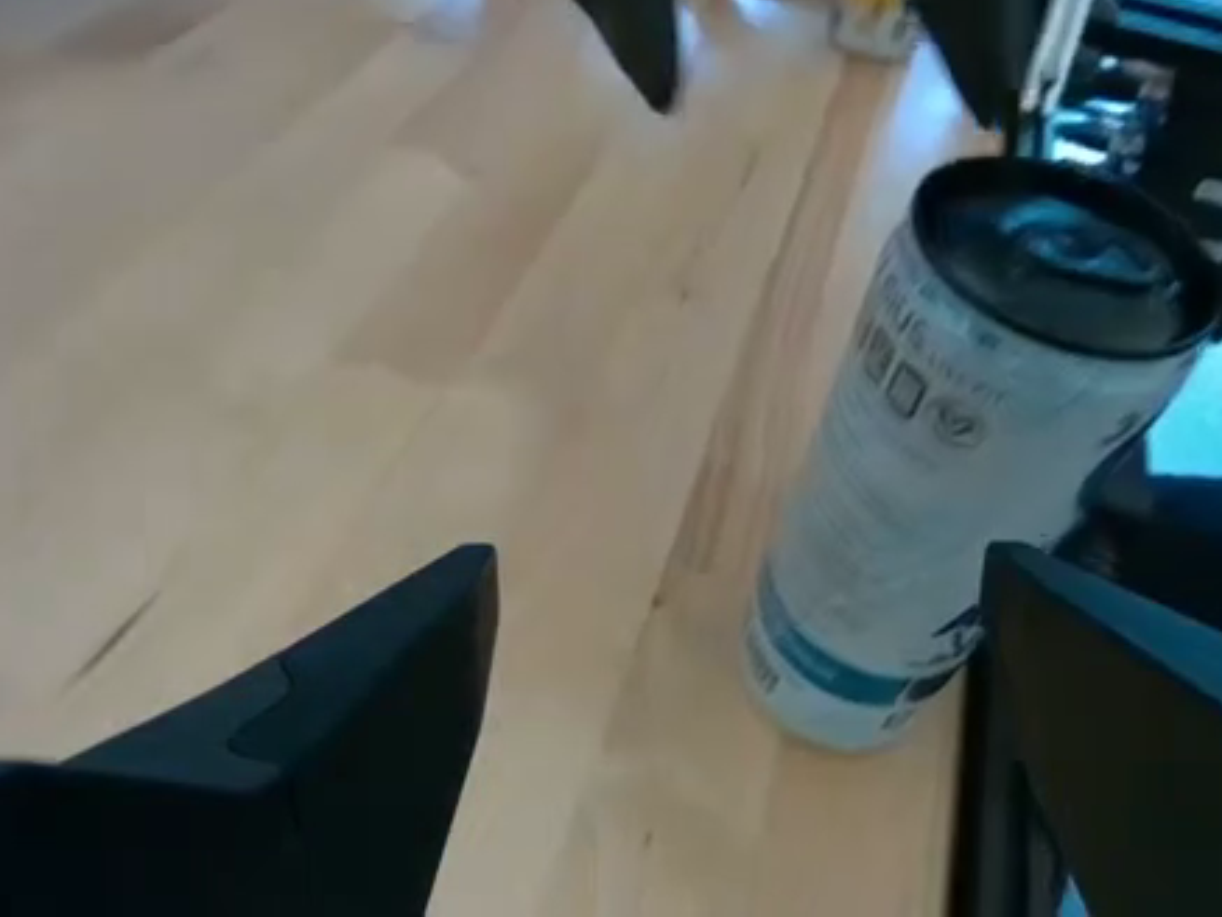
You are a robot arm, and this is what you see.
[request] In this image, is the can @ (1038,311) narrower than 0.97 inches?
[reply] No
